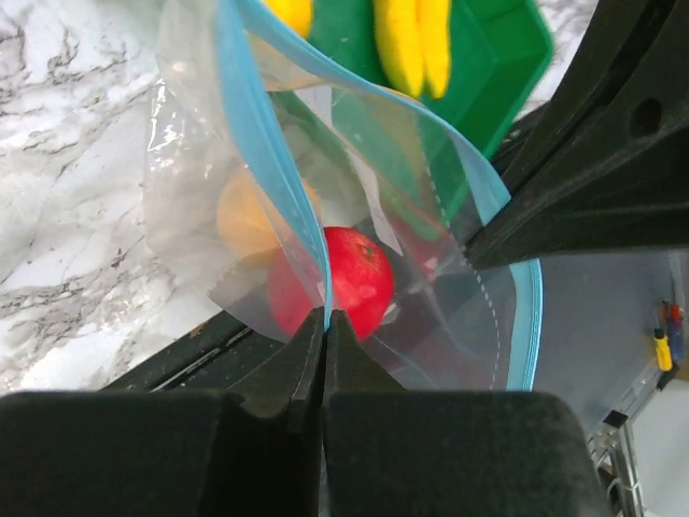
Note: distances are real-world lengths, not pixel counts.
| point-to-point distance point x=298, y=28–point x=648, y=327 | 78.2 cm |
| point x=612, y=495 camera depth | 74.7 cm |
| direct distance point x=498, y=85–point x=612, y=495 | 74.8 cm |
